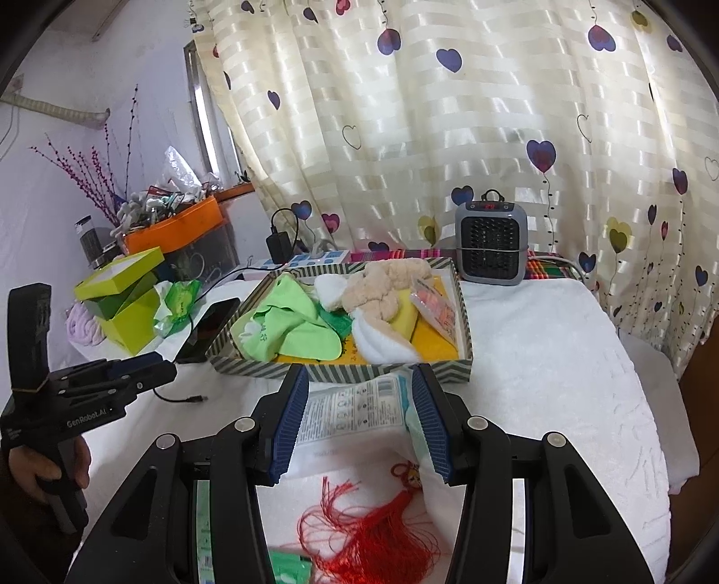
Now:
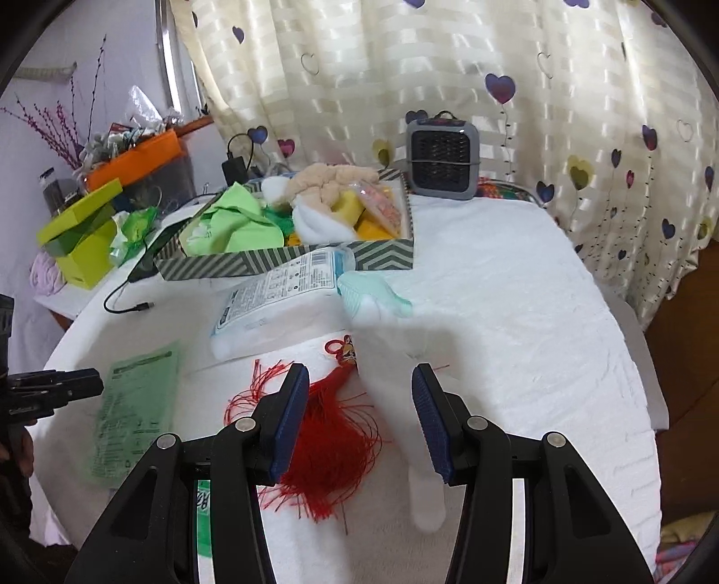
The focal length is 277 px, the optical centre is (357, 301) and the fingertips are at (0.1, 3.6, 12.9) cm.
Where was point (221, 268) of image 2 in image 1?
[278, 373]
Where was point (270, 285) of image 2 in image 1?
[337, 413]
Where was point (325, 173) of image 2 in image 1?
[383, 284]
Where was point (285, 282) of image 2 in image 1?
[353, 413]
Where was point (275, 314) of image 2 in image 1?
[345, 446]
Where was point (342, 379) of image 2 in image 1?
[407, 501]
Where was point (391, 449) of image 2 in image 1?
[447, 558]
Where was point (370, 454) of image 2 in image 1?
[430, 562]
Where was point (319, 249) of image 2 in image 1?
[383, 375]
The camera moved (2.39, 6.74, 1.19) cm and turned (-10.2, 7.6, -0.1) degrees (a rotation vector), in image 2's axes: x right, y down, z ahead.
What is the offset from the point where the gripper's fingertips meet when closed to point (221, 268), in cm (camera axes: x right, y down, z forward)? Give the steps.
In image 1: (278, 373)
Lens distortion: too large to triangulate
Estimated depth ≈ 28.7 cm
Right of the camera ≈ -15.5 cm
Down from the camera ≈ -3.7 cm
From the fingertips = (right, down, depth) − fingertips = (-15.5, -3.7, 28.7) − (0.1, 3.6, 12.9) = (-15.6, -7.3, 15.8) cm
If I closed now, would that point be between the fingertips? no
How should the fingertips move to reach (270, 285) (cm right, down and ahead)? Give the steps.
In image 1: (337, 413)
Lens distortion: too large to triangulate
Estimated depth ≈ 21.6 cm
Right of the camera ≈ -7.1 cm
Down from the camera ≈ -1.3 cm
From the fingertips = (right, down, depth) − fingertips = (-7.1, -1.3, 21.6) − (0.1, 3.6, 12.9) = (-7.2, -4.9, 8.7) cm
If I closed now, would that point be between the fingertips? no
